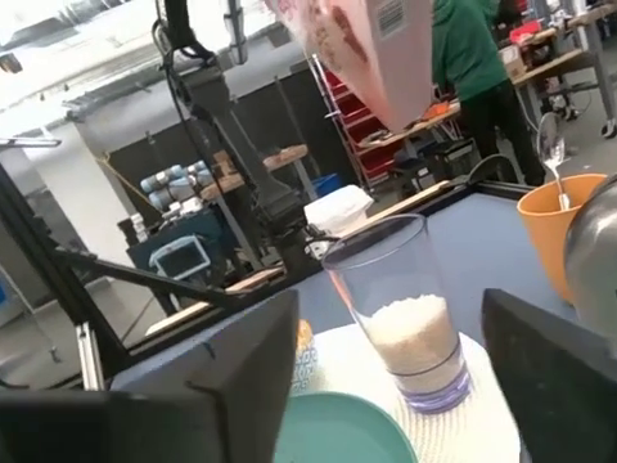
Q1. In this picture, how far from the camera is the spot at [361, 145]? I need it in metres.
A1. about 3.523 metres

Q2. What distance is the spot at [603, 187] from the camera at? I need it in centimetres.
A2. about 14.4 centimetres

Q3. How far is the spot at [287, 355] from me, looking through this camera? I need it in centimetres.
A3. about 9.3 centimetres

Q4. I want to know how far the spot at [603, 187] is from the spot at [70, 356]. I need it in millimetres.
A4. about 3971 millimetres

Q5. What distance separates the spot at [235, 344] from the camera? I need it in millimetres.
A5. about 74 millimetres

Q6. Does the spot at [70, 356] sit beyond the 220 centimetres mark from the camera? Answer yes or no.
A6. yes

